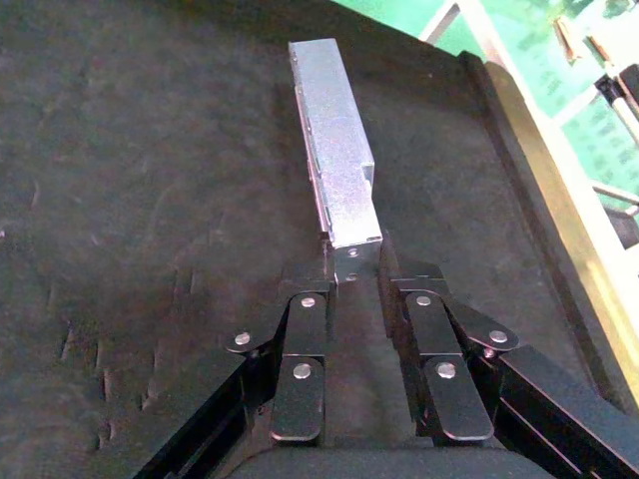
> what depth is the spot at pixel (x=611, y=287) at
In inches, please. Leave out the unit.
11.8
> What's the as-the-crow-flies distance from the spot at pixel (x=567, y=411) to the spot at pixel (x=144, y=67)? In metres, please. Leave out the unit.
0.198
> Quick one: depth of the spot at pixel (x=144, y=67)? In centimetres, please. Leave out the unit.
19.1
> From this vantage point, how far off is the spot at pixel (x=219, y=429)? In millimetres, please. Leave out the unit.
94
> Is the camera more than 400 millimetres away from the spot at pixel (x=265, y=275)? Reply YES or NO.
NO
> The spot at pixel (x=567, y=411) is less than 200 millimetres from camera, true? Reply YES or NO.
YES
